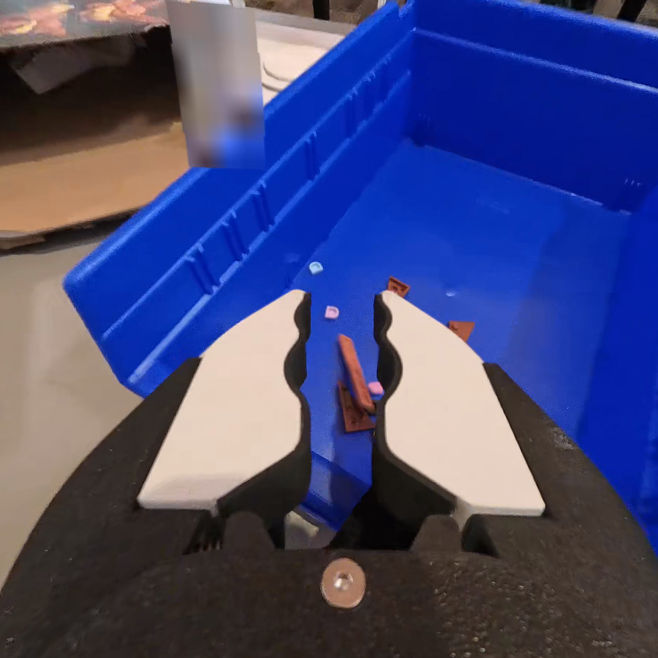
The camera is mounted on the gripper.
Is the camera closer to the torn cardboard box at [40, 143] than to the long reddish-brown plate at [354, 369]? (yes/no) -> No
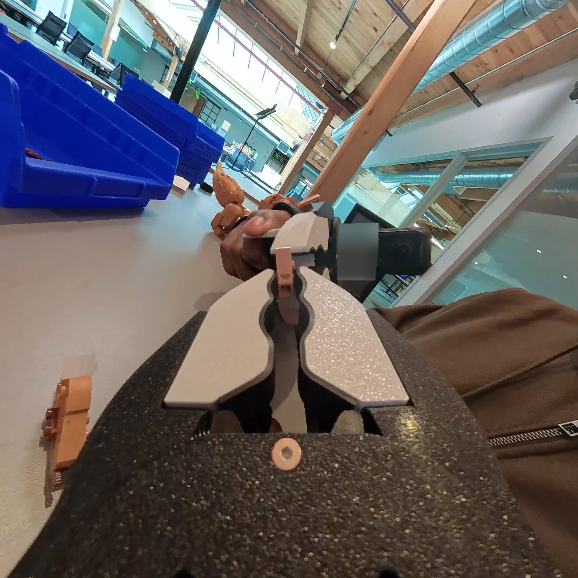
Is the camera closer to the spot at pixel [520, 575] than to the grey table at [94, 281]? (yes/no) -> Yes
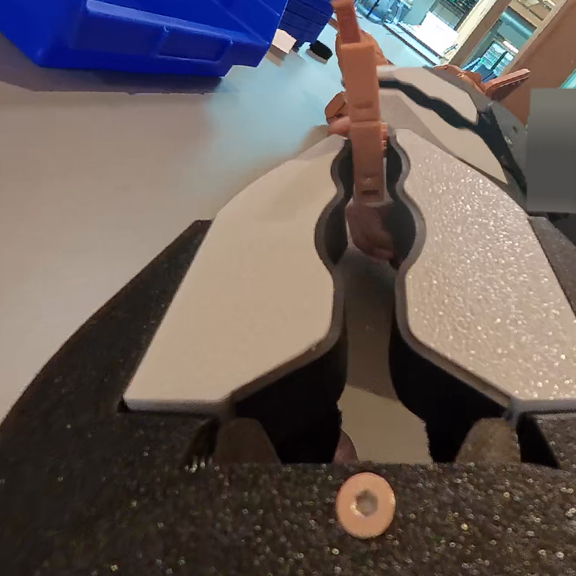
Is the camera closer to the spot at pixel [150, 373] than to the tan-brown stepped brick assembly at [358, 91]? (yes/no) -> Yes
